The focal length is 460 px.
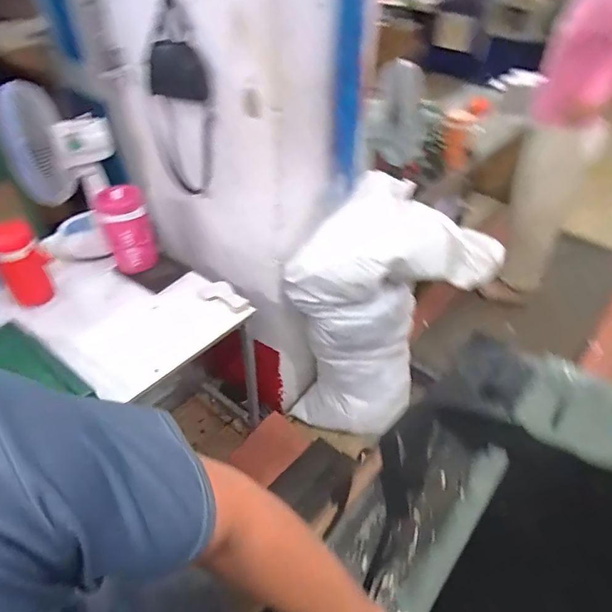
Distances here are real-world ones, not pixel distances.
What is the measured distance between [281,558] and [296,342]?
53.81 inches

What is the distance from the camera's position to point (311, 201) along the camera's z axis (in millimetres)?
1457

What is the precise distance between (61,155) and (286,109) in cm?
74.8

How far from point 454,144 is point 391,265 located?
1249 mm

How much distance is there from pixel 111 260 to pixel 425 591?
140.6 centimetres

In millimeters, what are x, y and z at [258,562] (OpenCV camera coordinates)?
(-41, 221, 397)

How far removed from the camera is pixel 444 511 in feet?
2.131

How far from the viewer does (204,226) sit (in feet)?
5.192

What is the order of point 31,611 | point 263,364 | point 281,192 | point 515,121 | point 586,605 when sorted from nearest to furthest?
point 31,611 → point 586,605 → point 281,192 → point 263,364 → point 515,121

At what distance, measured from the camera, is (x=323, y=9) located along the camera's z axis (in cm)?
116.9

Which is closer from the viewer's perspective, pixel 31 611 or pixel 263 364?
pixel 31 611

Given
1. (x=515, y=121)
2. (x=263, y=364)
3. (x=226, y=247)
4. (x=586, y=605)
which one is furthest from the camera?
(x=515, y=121)

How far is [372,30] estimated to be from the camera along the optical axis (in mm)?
1310

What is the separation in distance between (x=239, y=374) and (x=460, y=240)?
1096 mm

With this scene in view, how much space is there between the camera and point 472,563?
2.040ft

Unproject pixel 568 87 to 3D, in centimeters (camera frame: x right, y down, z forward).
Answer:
(106.8, -89.1, 186.5)

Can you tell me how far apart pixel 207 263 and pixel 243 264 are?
16.1 cm

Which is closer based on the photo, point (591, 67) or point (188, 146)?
point (188, 146)

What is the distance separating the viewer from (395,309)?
1.479m

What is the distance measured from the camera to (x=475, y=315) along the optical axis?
2247 millimetres

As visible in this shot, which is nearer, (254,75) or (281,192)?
(254,75)

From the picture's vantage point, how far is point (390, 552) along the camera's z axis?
62.1 cm

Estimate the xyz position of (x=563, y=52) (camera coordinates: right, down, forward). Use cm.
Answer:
(100.5, -99.0, 178.9)
